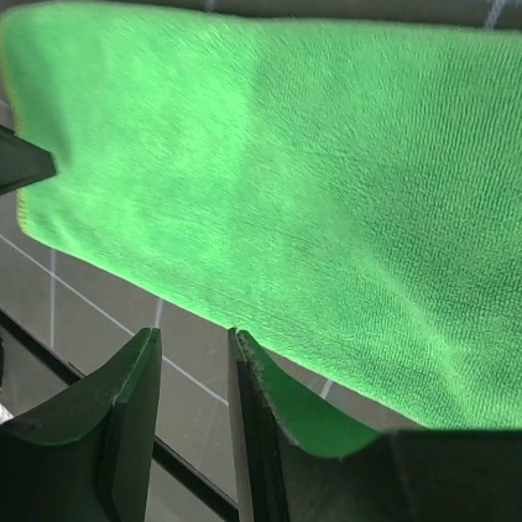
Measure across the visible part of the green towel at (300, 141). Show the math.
Physical span ~ 13.0 cm
Edges: (286, 355), (309, 20)
Span in the image = sqrt((309 - 286)**2 + (355 - 20)**2) = 336 px
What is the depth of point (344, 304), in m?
0.19
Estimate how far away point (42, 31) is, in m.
0.24
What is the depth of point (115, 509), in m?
0.07
